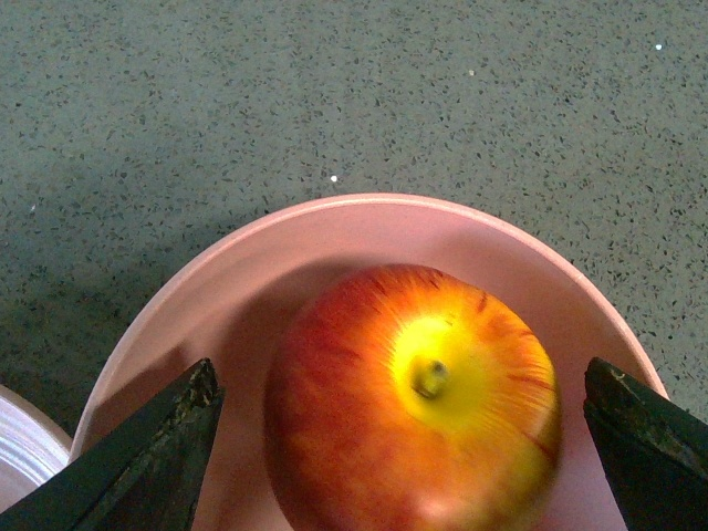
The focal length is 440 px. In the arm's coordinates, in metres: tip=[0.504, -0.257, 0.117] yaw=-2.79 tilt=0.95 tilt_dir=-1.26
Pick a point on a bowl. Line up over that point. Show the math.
Bowl: pixel (278, 260)
Spot straight below the gripper: (392, 364)
Gap right in the image ≈ -0.029 m
Gap up in the image ≈ 0.029 m
Image right, in the arm's axes = (cos(yaw), sin(yaw)) = (cos(-2.79), sin(-2.79)) = (-0.939, -0.344)
Image up, in the arm's axes = (-sin(yaw), cos(yaw)) = (0.344, -0.939)
Move = gap right × image right + gap up × image up = -0.029 × (-0.939, -0.344) + 0.029 × (0.344, -0.939) = (0.037, -0.017) m
Target = tip + move = (0.504, -0.257) + (0.037, -0.017) = (0.541, -0.274) m
Length of the move = √(0.037² + (-0.017)²) = 0.041 m
Lined up before moving (within 0.02 m)? 0.041 ≥ 0.02, so no
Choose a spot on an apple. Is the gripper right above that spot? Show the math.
Apple: pixel (415, 399)
Spot straight below the gripper: (392, 364)
Gap right in the image ≈ 0.003 m
Gap up in the image ≈ -0.010 m
Image right, in the arm's axes = (cos(yaw), sin(yaw)) = (cos(-2.79), sin(-2.79)) = (-0.939, -0.344)
Image up, in the arm's axes = (-sin(yaw), cos(yaw)) = (0.344, -0.939)
Move = gap right × image right + gap up × image up = 0.003 × (-0.939, -0.344) + (-0.010) × (0.344, -0.939) = (-0.006, 0.008) m
Target = tip + move = (0.504, -0.257) + (-0.006, 0.008) = (0.498, -0.249) m
Length of the move = √((-0.006)² + 0.008²) = 0.010 m
Lined up (within 0.02 m)? 0.010 < 0.02, so yes
